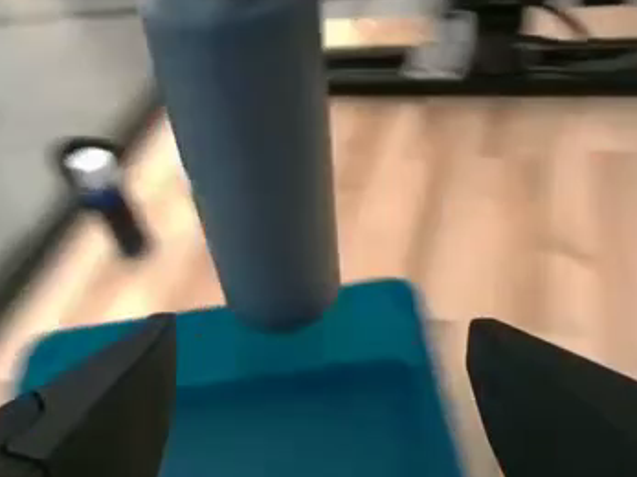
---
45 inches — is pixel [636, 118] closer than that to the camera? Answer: Yep
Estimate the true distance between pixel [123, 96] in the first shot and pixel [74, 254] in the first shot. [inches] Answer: The real-world distance between pixel [123, 96] in the first shot and pixel [74, 254] in the first shot is approximately 87.8 inches.
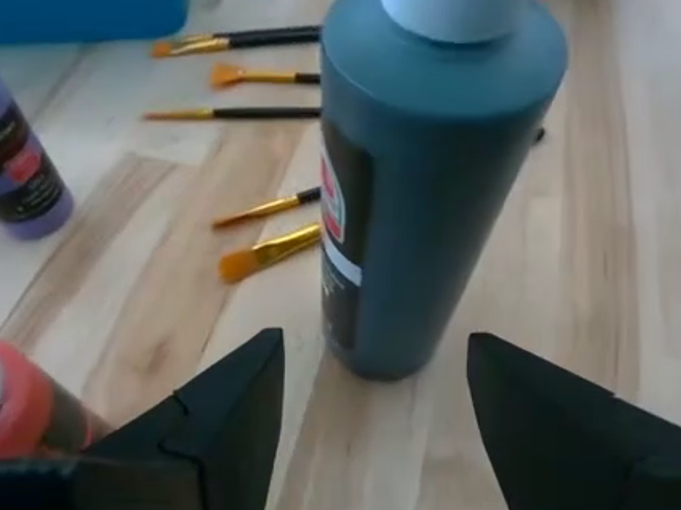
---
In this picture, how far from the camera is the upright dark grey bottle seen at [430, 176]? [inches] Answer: The camera sees the upright dark grey bottle seen at [430, 176] at a depth of 4.1 inches.
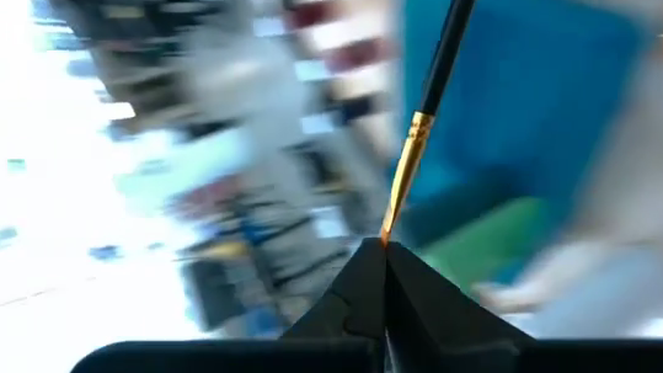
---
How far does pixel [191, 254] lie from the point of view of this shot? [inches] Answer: The estimated depth of pixel [191, 254] from the camera is 141.3 inches.
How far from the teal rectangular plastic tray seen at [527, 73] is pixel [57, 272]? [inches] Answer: Measured in 3D, the distance from pixel [57, 272] to the teal rectangular plastic tray seen at [527, 73] is 154.4 inches.
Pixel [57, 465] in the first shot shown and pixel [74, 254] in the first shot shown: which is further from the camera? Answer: Of pixel [57, 465] in the first shot shown and pixel [74, 254] in the first shot shown, the one with the larger depth is pixel [74, 254] in the first shot shown.
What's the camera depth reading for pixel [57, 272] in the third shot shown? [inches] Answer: Judging by eye, pixel [57, 272] in the third shot shown is 130.5 inches from the camera.
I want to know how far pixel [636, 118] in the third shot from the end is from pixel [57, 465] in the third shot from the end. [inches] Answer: Pixel [636, 118] in the third shot from the end and pixel [57, 465] in the third shot from the end sit about 22.9 inches from each other.
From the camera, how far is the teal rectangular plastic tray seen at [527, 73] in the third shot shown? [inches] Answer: The teal rectangular plastic tray seen at [527, 73] in the third shot shown has a depth from the camera of 13.0 inches.
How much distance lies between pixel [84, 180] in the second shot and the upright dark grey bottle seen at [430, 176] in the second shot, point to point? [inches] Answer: The upright dark grey bottle seen at [430, 176] in the second shot lies at a distance from pixel [84, 180] in the second shot of about 8.1 inches.
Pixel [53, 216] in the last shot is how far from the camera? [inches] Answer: In camera coordinates, pixel [53, 216] in the last shot has a depth of 131.4 inches.
